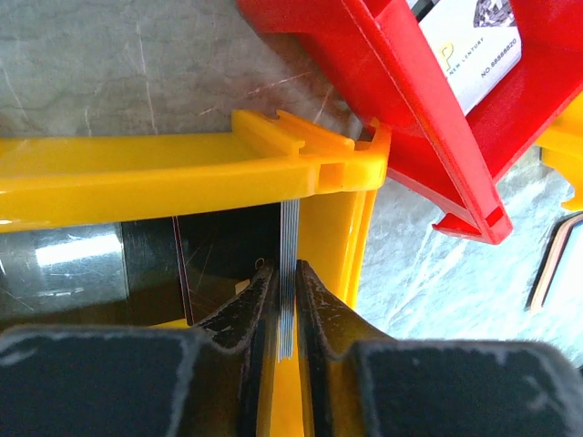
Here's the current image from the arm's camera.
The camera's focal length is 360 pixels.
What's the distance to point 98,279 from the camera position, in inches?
6.0

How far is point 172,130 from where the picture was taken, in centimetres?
14.3

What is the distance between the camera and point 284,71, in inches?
6.0

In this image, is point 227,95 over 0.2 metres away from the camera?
No

